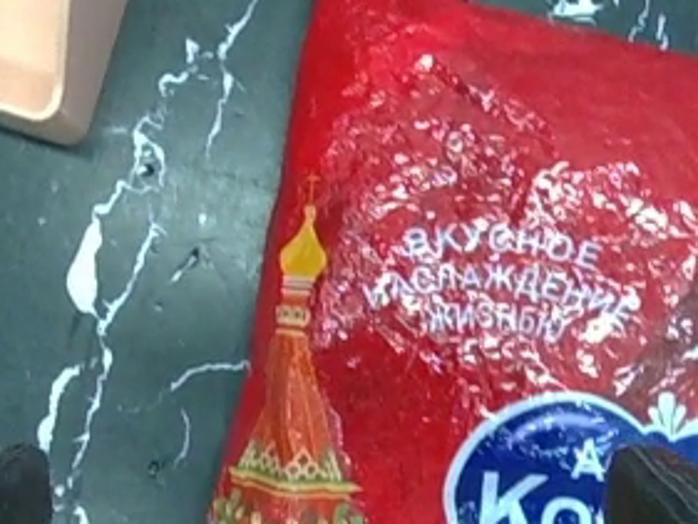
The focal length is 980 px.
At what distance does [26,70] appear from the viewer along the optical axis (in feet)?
0.93

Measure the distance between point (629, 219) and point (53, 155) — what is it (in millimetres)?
162

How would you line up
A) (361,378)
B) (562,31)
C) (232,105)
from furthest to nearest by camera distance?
(232,105) → (562,31) → (361,378)

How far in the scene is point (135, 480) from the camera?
0.28 metres

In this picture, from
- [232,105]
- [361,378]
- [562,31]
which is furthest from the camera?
[232,105]

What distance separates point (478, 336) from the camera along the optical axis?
0.25 meters

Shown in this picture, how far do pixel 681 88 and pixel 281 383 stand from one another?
0.431 ft

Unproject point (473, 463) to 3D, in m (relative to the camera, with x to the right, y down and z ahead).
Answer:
(0.032, 0.052, 0.249)

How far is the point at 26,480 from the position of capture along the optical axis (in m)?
0.14

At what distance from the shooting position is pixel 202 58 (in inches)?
11.46

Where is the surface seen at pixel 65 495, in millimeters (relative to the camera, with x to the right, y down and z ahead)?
(-83, 68, 283)

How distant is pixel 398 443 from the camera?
0.25m

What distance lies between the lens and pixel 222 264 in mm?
289

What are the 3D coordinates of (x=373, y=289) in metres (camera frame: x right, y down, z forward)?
(0.006, 0.007, 0.250)

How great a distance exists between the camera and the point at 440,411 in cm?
24.8

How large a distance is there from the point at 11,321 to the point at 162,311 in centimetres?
4.3

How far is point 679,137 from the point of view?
0.25 m

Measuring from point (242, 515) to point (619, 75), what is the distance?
154 millimetres

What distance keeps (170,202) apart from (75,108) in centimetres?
3.9

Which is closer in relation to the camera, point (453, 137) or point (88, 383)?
point (453, 137)

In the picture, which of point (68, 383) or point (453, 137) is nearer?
point (453, 137)

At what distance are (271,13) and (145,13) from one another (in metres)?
0.04

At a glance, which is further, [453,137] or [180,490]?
[180,490]
